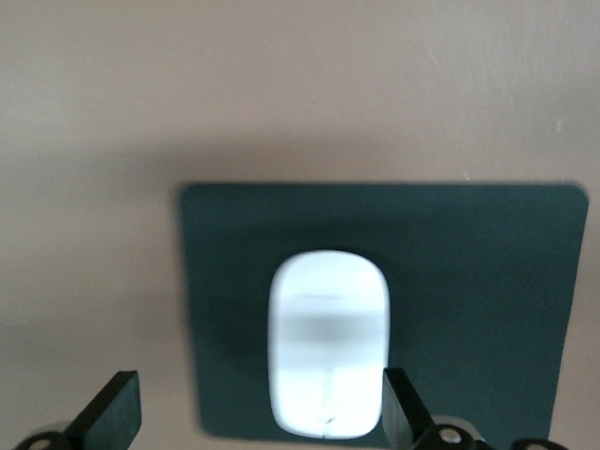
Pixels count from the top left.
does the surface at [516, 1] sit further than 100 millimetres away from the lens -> yes
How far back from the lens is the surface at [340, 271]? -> about 203 millimetres
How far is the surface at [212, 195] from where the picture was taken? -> about 214 millimetres
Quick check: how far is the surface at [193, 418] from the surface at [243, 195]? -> about 148 millimetres
